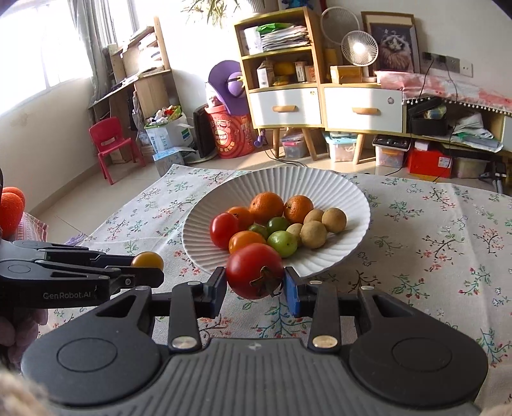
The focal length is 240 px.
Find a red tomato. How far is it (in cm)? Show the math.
Pixel: (256, 263)
Endpoints: (229, 285), (280, 258)
Apparent size = sqrt((280 - 229)**2 + (285 - 258)**2) = 58 px
True size ~ 3.3 cm
Distance = focal length * true size / apparent size = 240 * 3.3 / 58 = 13.7 cm
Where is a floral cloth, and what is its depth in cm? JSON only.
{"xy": [436, 244], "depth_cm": 21.1}
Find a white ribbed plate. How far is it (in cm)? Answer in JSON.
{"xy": [326, 188], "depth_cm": 29.7}
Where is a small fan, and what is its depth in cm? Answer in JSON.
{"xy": [360, 48], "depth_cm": 82.1}
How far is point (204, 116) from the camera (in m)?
1.339
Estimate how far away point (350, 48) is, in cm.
84.9
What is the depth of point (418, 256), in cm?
20.9
